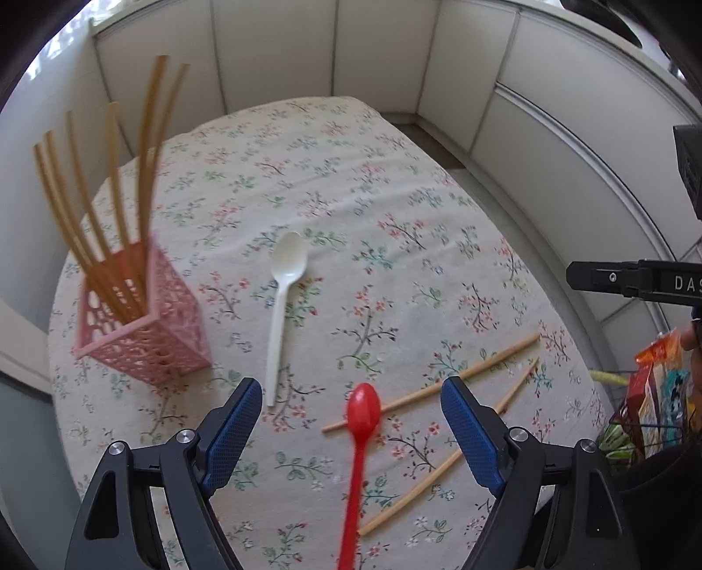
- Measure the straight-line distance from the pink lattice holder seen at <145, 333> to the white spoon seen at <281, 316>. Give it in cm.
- 11.6 cm.
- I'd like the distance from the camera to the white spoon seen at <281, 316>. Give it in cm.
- 22.2 cm.
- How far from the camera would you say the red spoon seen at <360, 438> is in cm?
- 19.0 cm.
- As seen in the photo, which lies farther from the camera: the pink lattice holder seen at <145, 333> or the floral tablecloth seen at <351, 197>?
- The floral tablecloth.
